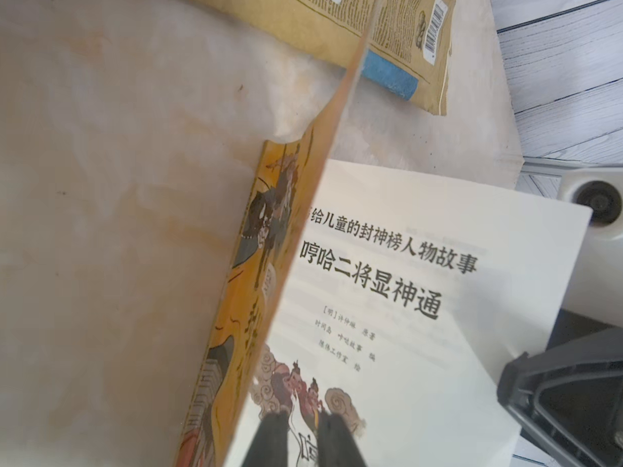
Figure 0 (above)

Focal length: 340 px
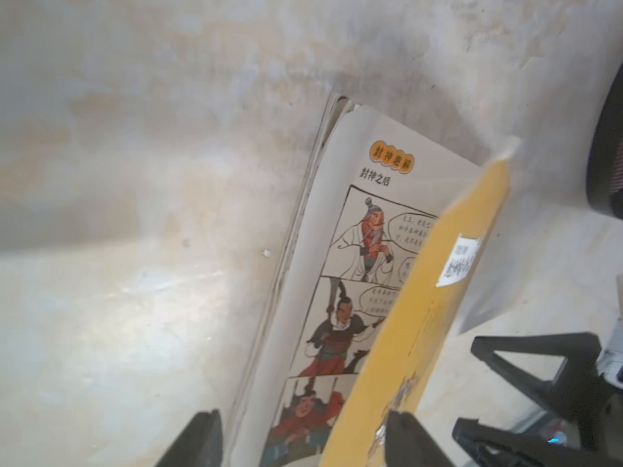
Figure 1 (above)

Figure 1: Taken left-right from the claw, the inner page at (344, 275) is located three centimetres to the right.
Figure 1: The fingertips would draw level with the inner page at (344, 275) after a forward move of nine centimetres.
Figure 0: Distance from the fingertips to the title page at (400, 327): eight centimetres.
